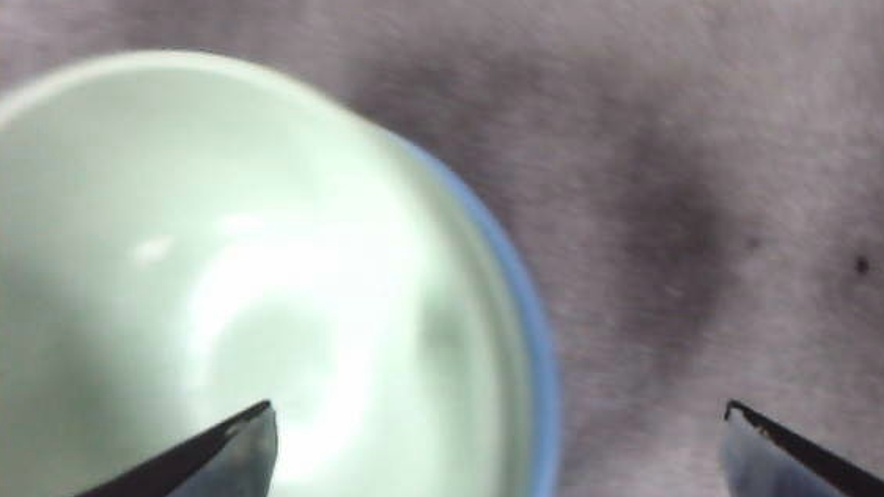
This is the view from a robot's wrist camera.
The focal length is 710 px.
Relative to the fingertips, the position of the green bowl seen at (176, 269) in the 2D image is higher.
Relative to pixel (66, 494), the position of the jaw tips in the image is higher.
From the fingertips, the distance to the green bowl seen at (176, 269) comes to 10.4 cm.
